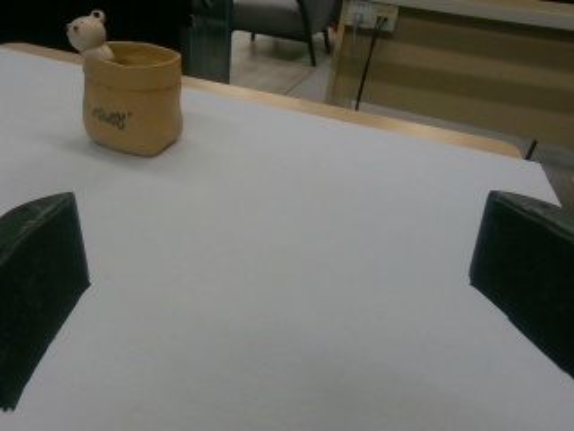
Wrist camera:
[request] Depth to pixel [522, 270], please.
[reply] 8.3 cm from the camera.
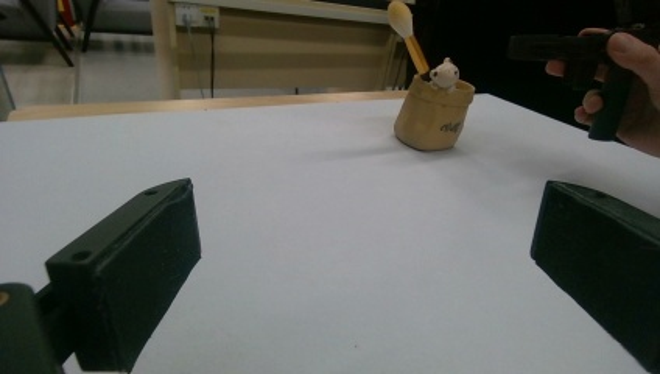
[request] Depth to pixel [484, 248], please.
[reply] 26.7 cm from the camera.
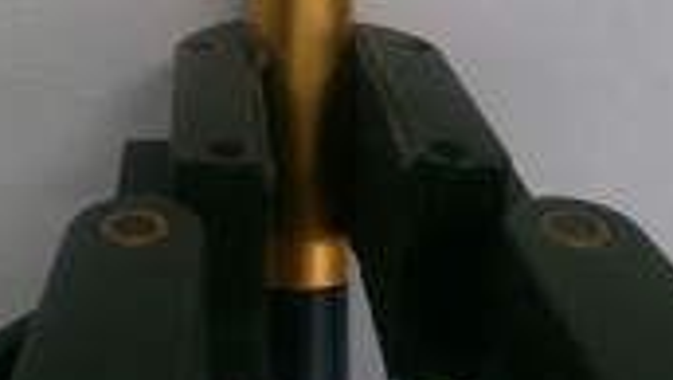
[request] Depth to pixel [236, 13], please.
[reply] 11.0 cm from the camera.
